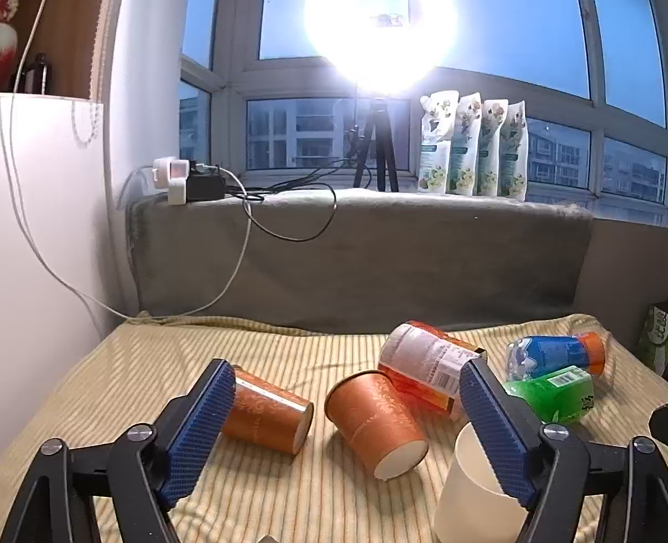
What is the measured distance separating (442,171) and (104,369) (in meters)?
0.693

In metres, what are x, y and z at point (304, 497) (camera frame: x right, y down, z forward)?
(-0.026, 0.184, 0.234)

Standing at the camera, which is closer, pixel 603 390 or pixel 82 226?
pixel 603 390

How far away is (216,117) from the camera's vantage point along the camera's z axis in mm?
1117

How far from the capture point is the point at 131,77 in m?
0.508

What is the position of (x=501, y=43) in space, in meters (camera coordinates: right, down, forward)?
(0.694, -0.966, 1.076)

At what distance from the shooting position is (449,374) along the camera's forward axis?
0.296 meters

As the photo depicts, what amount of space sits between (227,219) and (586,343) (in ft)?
1.752

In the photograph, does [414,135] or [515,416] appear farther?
[414,135]

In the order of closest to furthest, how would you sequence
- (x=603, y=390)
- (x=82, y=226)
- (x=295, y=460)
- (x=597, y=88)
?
(x=295, y=460)
(x=603, y=390)
(x=82, y=226)
(x=597, y=88)

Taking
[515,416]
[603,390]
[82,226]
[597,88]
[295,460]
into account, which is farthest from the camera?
[597,88]

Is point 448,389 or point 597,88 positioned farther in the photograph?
point 597,88

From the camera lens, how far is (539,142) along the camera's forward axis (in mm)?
1208

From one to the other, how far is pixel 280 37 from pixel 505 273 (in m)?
1.171

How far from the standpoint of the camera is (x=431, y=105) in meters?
0.656

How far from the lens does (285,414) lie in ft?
0.890

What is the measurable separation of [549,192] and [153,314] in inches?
58.18

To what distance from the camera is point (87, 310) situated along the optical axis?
1.519ft

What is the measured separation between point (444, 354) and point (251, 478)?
21.3 centimetres

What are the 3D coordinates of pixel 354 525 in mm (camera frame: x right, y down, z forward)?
(13, 193, 207)

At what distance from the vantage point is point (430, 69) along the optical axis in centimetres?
110.5

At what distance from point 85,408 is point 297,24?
1361 millimetres

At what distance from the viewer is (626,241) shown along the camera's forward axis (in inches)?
20.19
